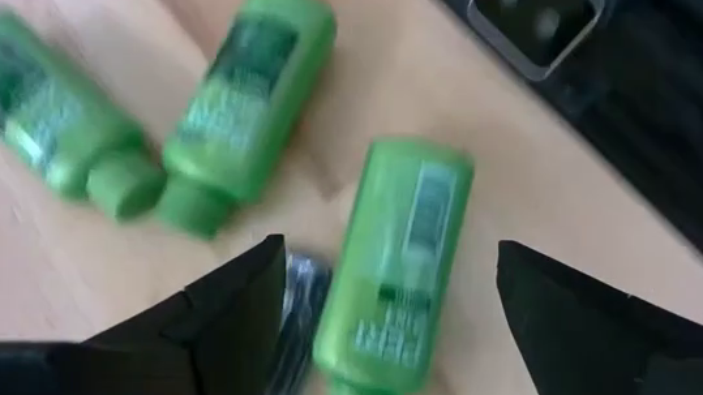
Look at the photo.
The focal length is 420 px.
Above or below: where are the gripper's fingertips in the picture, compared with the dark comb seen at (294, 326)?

above

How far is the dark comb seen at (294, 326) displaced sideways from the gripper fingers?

left 36 mm

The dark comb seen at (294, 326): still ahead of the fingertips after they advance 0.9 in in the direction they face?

yes

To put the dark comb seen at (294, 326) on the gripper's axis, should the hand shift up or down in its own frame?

down

